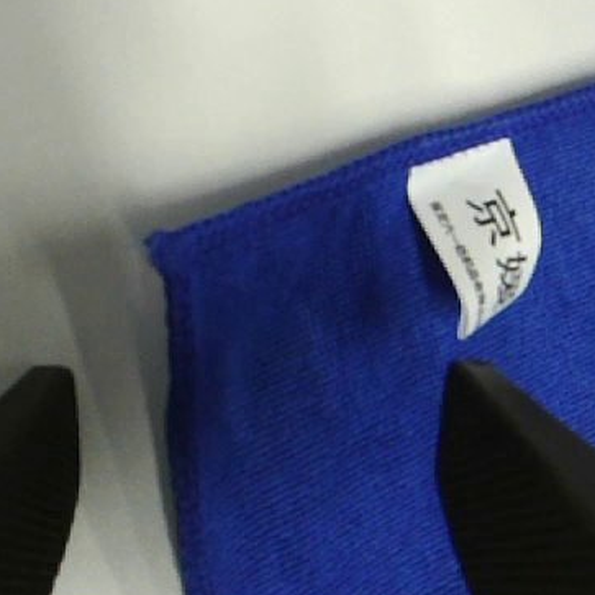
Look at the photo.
Lateral alignment with the blue cloth at (313, 304): which direction should the gripper move?
Right.
What lateral direction should the gripper take to approach the tag?
Right.
down or up in the image to keep the gripper away from the tag?
Down.
As the frame is displayed, does the blue cloth at (313, 304) sit down or up from the tag?
Down.
